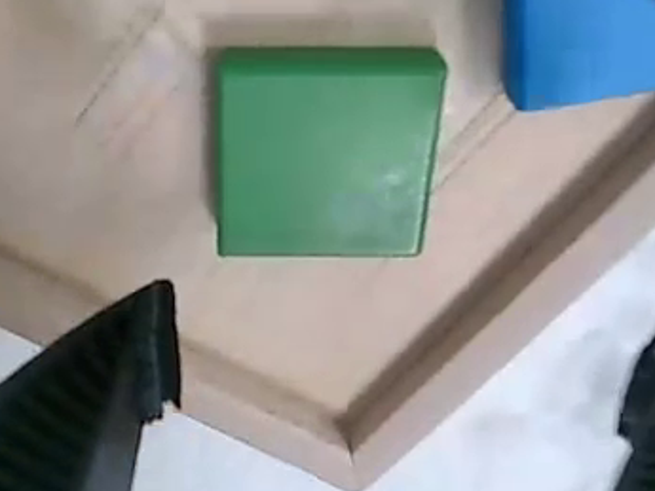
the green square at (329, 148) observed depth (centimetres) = 14
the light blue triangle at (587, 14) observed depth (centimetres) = 13
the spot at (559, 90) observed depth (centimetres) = 14
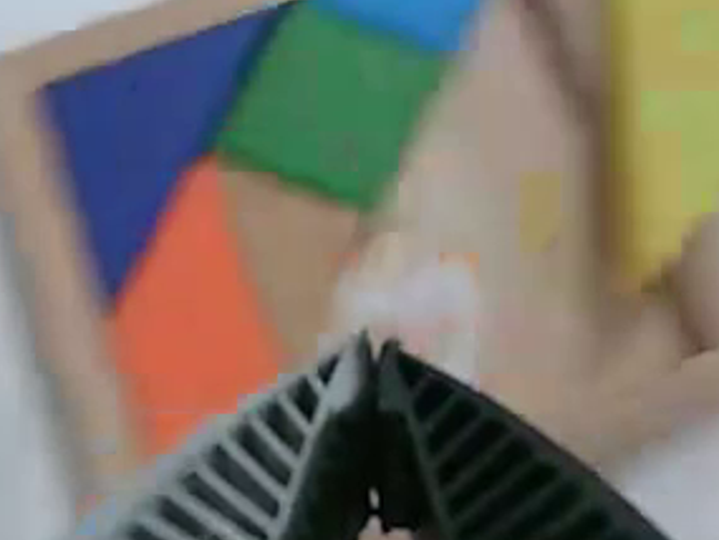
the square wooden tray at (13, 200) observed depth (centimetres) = 22
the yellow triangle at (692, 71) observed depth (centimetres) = 23
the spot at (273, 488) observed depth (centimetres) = 11
